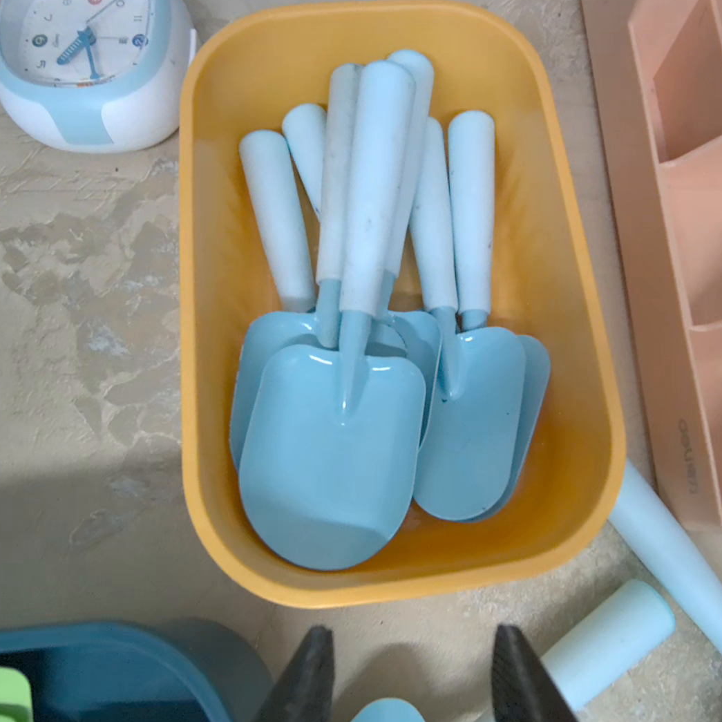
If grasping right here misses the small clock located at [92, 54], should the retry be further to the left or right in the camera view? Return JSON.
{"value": "left"}

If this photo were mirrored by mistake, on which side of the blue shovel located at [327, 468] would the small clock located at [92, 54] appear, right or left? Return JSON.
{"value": "right"}

